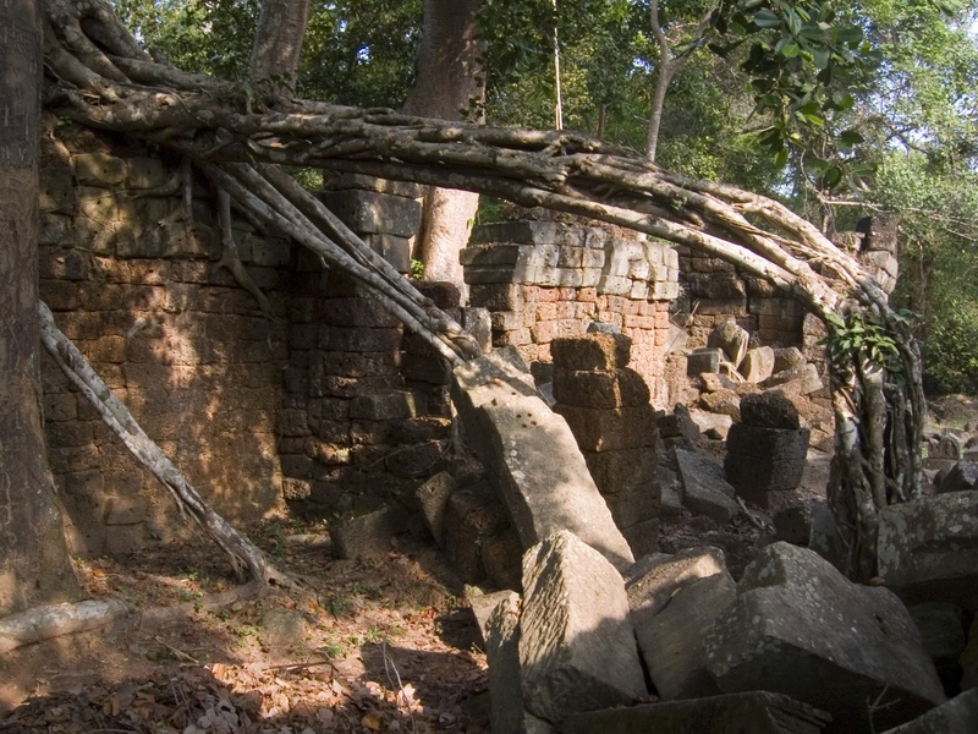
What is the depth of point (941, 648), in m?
4.137
